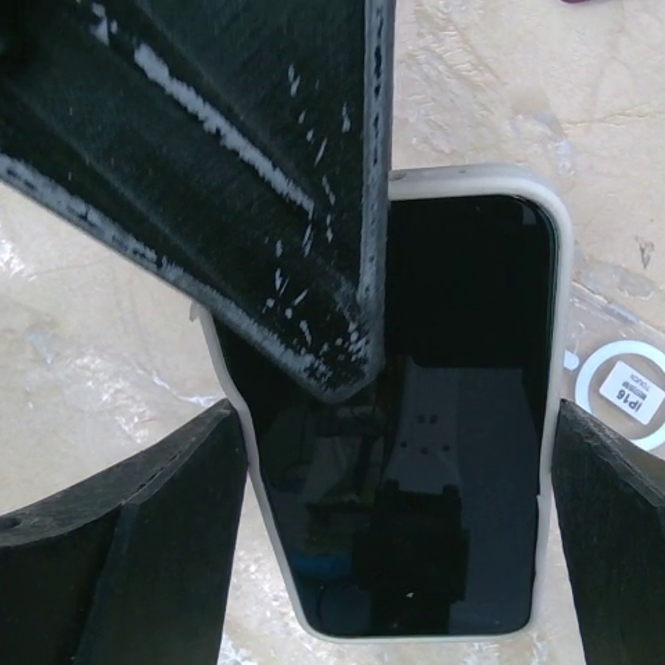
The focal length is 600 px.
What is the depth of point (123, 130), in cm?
7.8
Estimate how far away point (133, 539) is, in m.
0.08
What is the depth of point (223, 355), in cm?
12.1
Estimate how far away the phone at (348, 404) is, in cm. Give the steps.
Real span ≈ 6.8 cm
Endpoints: (234, 406), (557, 401)
Apparent span = √((557 − 234)² + (406 − 401)²) = 323 px
Distance from the camera = focal length × real span / apparent span = 600 × 6.8 / 323 = 12.6 cm
